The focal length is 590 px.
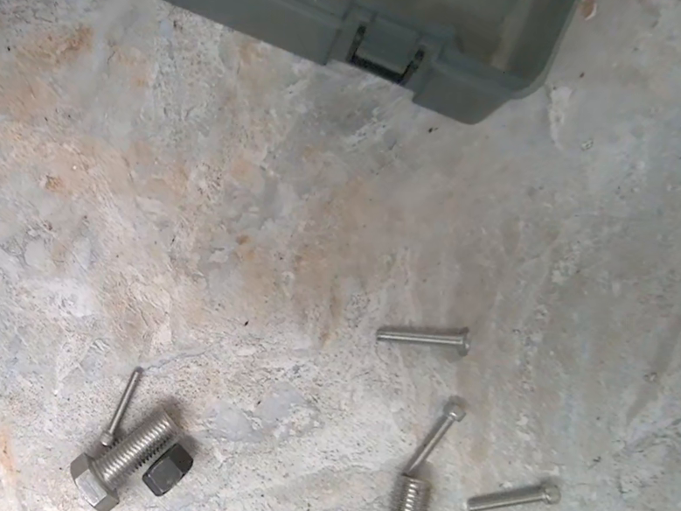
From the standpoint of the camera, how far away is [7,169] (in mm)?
258

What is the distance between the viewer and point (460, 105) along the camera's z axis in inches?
10.85

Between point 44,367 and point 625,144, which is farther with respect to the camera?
point 625,144

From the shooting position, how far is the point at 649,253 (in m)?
0.299

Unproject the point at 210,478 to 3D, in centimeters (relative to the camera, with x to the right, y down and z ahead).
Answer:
(-5.8, 9.5, 25.5)

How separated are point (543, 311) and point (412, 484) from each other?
90 millimetres

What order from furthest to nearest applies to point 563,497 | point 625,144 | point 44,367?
point 625,144 > point 563,497 > point 44,367

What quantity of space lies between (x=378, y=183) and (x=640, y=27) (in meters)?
0.118

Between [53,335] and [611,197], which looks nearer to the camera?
[53,335]

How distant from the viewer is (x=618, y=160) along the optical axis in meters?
0.302

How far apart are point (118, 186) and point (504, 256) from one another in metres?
0.174

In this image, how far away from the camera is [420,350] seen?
278mm

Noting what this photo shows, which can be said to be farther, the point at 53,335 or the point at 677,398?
the point at 677,398

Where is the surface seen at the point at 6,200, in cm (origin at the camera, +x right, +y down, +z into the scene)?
(-15.7, -2.7, 25.6)

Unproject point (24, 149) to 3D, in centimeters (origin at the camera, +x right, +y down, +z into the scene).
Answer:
(-14.8, -4.9, 26.1)

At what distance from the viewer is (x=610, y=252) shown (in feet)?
0.973

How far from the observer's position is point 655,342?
0.294 m

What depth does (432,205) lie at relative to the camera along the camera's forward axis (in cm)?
28.7

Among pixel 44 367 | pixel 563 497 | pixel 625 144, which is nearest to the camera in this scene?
pixel 44 367

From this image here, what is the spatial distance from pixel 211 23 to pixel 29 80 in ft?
0.291

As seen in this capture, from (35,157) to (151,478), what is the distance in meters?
0.152

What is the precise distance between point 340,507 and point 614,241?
15.6 cm

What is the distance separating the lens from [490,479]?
0.276 metres
